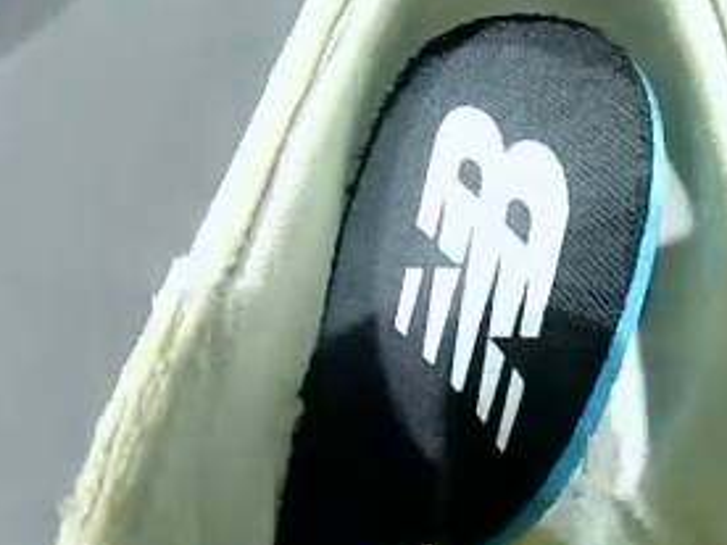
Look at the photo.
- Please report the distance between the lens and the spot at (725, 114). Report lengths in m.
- About 0.061 m.
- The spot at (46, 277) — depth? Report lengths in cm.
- Estimated at 19.1 cm.
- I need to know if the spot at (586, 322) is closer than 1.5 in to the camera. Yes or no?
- No
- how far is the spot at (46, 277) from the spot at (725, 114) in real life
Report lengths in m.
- My estimate is 0.215 m.
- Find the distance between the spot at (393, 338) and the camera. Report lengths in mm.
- It's roughly 104 mm from the lens.
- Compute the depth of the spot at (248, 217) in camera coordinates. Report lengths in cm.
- About 7.1 cm.
